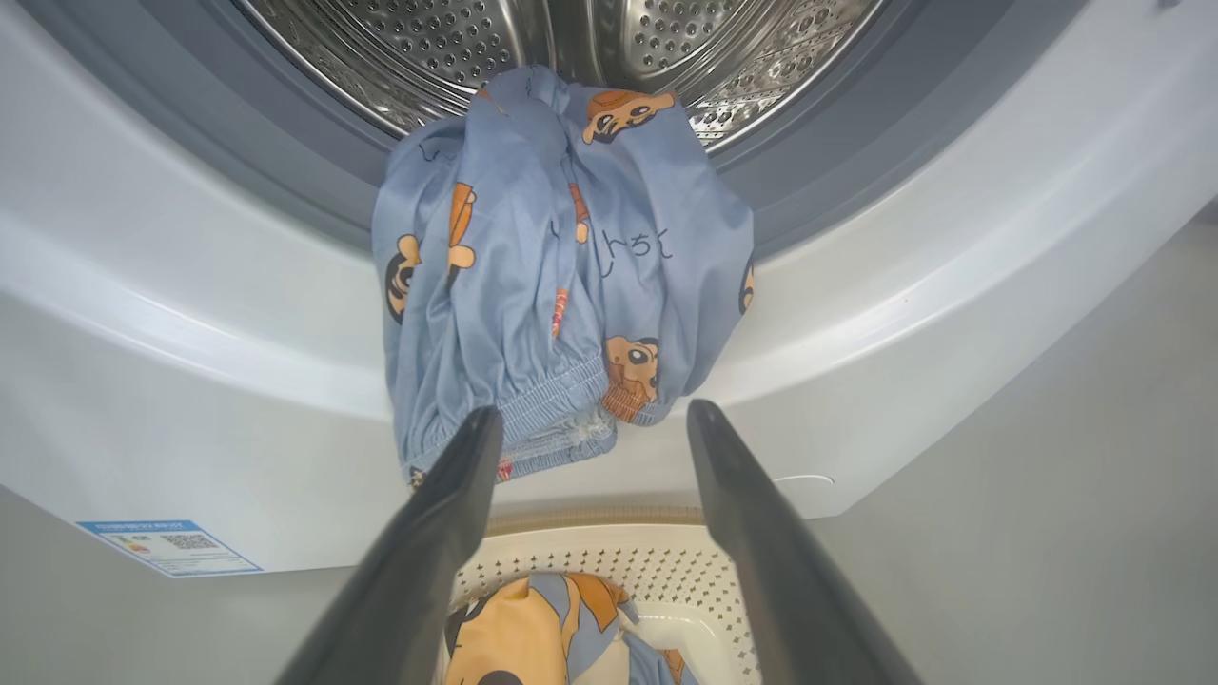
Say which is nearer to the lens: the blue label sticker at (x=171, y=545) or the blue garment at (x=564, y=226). the blue garment
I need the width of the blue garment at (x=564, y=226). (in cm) 13.3 cm
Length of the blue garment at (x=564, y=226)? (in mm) 195 mm
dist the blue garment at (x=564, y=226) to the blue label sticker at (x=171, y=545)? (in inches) 12.9 in
